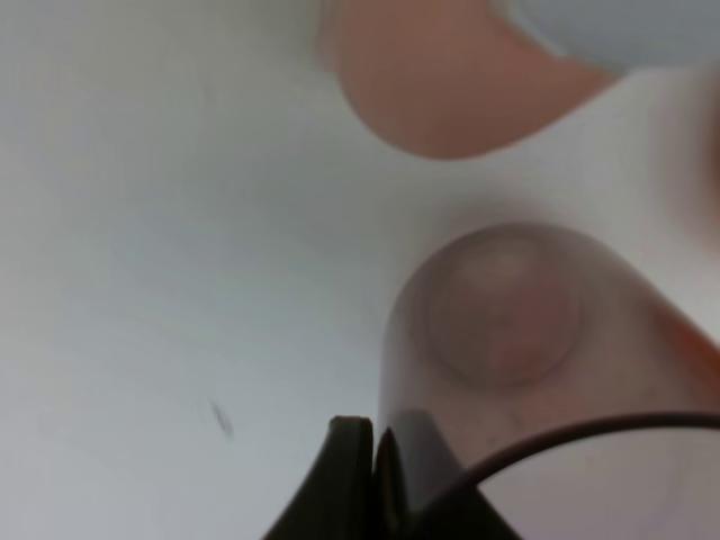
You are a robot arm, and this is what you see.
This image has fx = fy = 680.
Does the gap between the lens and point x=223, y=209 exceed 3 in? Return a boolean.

true

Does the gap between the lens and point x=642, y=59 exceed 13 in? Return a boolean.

false

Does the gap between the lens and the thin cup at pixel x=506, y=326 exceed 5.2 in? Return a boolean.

true

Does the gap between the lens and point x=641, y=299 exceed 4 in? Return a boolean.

true

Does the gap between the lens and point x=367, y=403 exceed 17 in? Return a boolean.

false

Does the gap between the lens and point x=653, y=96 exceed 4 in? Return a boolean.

true

